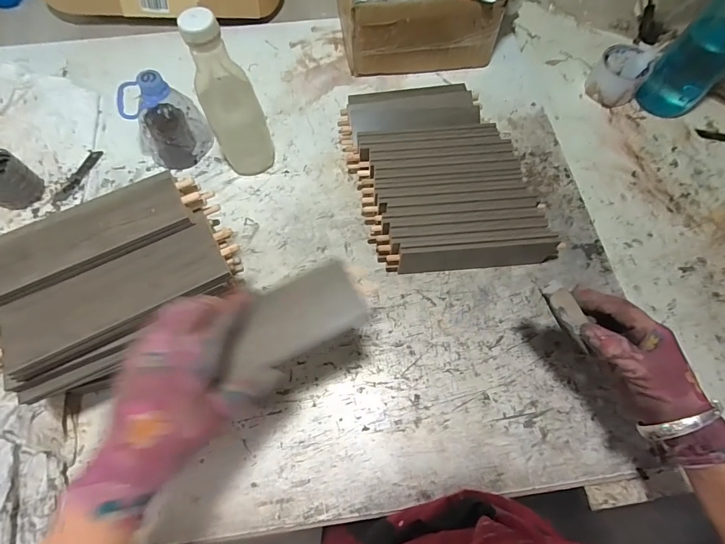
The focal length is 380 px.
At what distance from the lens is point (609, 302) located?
361 mm

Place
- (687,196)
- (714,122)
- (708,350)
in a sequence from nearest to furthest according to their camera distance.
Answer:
(708,350)
(687,196)
(714,122)

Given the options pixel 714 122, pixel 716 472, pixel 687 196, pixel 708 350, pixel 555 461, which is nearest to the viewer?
pixel 716 472

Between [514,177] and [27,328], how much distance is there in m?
0.579

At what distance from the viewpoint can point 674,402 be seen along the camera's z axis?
0.306m

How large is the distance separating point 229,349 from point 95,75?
25.93 inches

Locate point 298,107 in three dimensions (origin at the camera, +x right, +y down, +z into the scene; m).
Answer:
(-0.110, -0.285, 0.654)

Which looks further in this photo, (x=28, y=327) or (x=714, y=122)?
(x=714, y=122)

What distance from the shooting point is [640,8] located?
0.779m

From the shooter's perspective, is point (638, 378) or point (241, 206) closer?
point (638, 378)

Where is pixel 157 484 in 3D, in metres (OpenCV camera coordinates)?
(-0.135, 0.140, 0.248)

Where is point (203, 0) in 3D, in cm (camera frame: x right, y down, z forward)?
(-29.6, -50.6, 70.3)

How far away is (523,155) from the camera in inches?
24.75

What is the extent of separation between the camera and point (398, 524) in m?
0.367

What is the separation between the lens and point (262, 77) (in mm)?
677

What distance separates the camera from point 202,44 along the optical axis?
41.4cm

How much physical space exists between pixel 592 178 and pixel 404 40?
38.7 cm

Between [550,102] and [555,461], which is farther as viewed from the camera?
[550,102]

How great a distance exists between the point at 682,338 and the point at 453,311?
304 mm

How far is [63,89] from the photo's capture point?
64.7cm

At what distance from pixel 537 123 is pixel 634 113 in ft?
0.681

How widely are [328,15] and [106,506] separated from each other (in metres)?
0.859

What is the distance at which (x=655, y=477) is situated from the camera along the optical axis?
0.429 m
